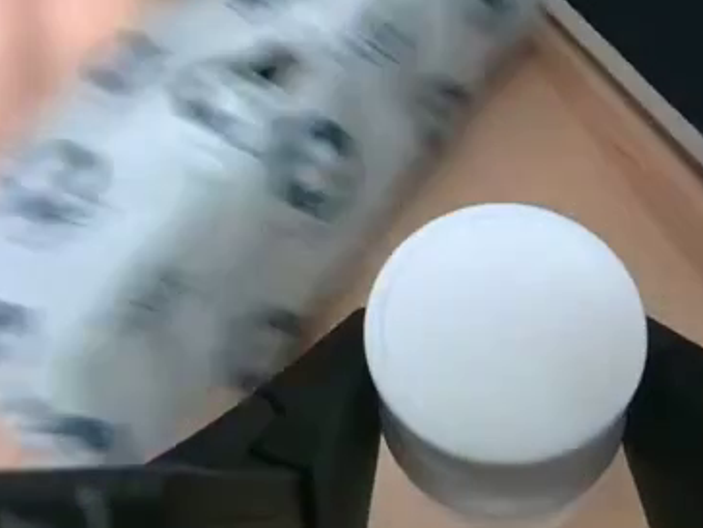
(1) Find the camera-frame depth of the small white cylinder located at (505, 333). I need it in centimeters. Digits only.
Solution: 7.9
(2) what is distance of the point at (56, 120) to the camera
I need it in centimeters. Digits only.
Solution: 20.4
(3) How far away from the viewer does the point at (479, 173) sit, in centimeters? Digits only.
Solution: 19.7
